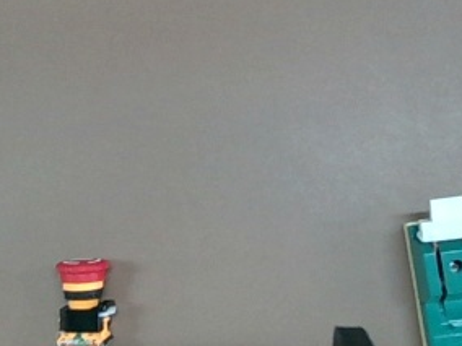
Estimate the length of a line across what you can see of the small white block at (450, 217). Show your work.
Real size ≈ 2.7 cm
Edges: (450, 197), (450, 239)
Apparent size = 239 − 197 = 42 px
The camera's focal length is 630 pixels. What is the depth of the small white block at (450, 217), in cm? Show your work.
Distance = focal length × real size ÷ apparent size = 630 × 2.7 ÷ 42 = 40.5 cm
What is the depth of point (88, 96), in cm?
50.0
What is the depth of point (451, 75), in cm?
45.8
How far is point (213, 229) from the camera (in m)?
0.469
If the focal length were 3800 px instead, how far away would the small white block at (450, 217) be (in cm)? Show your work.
Distance = focal length × real size ÷ apparent size = 3800 × 2.7 ÷ 42 = 244.3 cm
